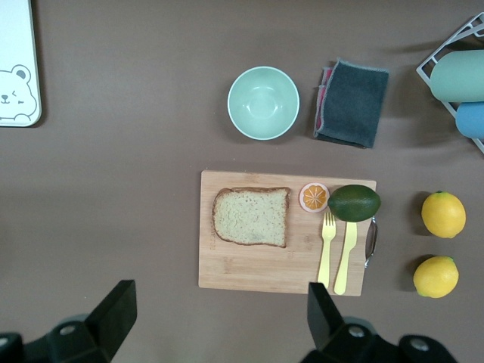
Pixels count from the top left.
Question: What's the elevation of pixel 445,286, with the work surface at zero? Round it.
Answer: Its height is 6cm.

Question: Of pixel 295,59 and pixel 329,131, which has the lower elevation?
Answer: Pixel 295,59 is lower.

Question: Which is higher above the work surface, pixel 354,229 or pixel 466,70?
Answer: Pixel 466,70 is higher.

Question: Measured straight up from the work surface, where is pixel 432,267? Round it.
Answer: Its height is 4cm.

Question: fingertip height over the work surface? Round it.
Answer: The drop is 41cm.

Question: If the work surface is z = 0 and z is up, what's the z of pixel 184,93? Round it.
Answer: Its height is 0cm.

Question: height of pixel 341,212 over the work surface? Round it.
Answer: It's 6cm up.

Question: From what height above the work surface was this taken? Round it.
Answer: The camera is at 56cm.

